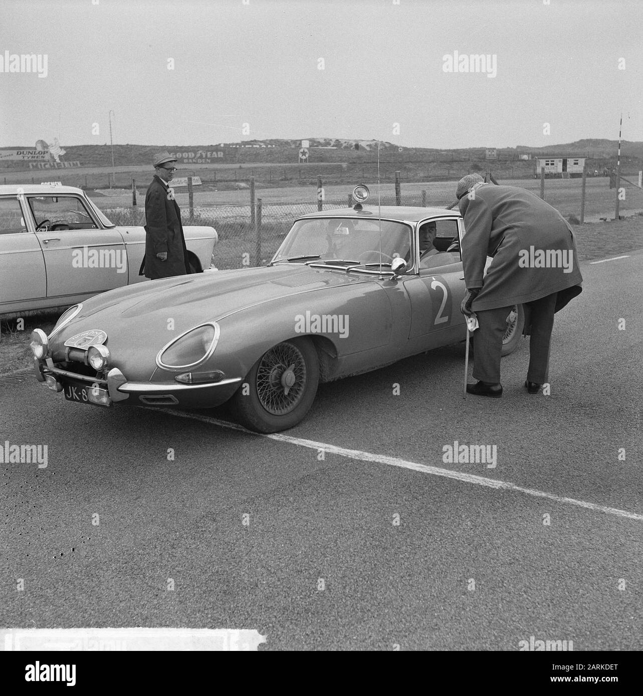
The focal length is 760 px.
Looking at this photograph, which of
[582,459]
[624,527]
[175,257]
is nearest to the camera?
[624,527]

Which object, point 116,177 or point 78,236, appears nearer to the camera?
point 78,236

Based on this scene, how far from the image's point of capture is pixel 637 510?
371cm

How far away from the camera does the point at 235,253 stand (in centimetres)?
1378

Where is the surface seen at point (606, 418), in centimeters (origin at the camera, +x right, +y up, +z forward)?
(192, -47, 512)

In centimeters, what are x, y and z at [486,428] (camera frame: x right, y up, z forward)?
(107, -52, 494)

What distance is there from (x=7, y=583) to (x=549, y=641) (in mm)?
2144

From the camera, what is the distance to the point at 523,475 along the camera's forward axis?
4160mm

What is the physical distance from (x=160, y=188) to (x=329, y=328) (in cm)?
376

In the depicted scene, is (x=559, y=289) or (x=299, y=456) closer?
(x=299, y=456)

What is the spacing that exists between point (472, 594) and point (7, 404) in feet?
13.2

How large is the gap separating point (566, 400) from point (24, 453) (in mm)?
3690

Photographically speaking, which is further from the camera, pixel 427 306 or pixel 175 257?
pixel 175 257

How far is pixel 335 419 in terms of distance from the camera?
513 centimetres

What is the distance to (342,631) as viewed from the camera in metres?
2.72

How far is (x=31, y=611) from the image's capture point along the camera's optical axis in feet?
9.56

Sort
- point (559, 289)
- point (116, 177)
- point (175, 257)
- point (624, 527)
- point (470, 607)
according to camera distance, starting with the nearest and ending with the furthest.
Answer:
point (470, 607) < point (624, 527) < point (559, 289) < point (175, 257) < point (116, 177)

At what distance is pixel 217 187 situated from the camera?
4459cm

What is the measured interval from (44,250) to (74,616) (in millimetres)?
6035

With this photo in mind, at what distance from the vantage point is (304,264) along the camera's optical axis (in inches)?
237

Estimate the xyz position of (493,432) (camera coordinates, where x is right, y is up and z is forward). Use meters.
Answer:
(1.10, -0.54, 4.86)

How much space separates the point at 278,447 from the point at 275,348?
0.63m
